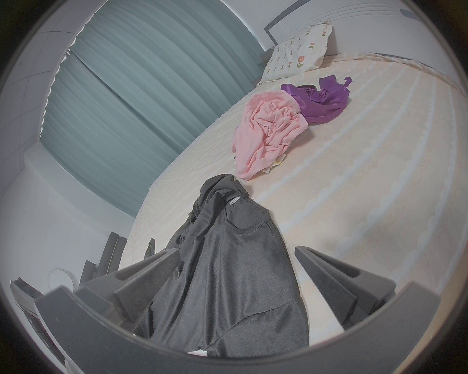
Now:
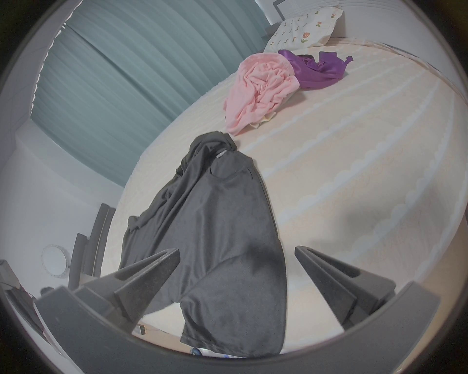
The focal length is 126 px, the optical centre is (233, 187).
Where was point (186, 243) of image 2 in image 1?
[207, 296]
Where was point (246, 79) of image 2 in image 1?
[253, 121]
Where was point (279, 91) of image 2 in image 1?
[288, 132]
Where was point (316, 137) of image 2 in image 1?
[330, 184]
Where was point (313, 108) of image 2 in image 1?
[324, 148]
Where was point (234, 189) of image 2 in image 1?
[253, 244]
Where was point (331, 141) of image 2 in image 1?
[346, 188]
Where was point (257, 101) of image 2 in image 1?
[265, 143]
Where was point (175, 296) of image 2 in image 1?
[201, 344]
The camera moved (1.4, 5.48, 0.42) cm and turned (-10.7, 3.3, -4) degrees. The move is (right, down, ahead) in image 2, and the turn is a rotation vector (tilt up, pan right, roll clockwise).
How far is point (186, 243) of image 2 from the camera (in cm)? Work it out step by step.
Same point in image 1: (207, 296)
Lens distortion: too large to triangulate
Depth ≈ 20.6 cm
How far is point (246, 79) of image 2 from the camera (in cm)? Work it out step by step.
Same point in image 1: (253, 121)
Lens distortion: too large to triangulate
Depth ≈ 24.7 cm
